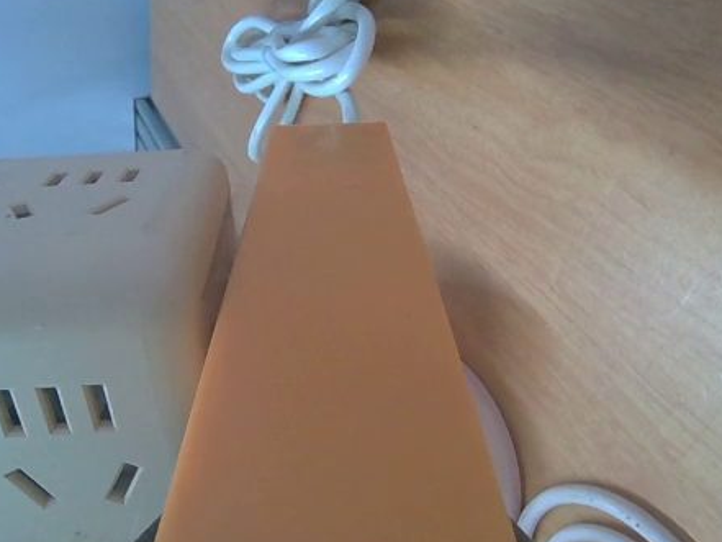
### I'm trying to tell which is farther from the camera, the spot at pixel column 691, row 79 or the spot at pixel column 477, row 58.
spot at pixel column 477, row 58

### Work out whether the spot at pixel column 279, row 316 or the spot at pixel column 719, row 500 is the more distant one.
spot at pixel column 719, row 500

### From the viewpoint of this shot, is the spot at pixel column 30, row 516 under 6cm away? Reply YES or NO.
NO

### how about the spot at pixel column 282, row 393, is it farther than 10cm from the camera
Reply YES or NO.
NO

### What is the Euclidean distance between the spot at pixel column 279, row 316 and the spot at pixel column 477, row 58 in cm?
19.0

### distance from the spot at pixel column 328, row 375 to the spot at pixel column 30, row 516 in cm?
5.5

### From the camera, how far is the spot at pixel column 328, row 375 in cm?
8.0

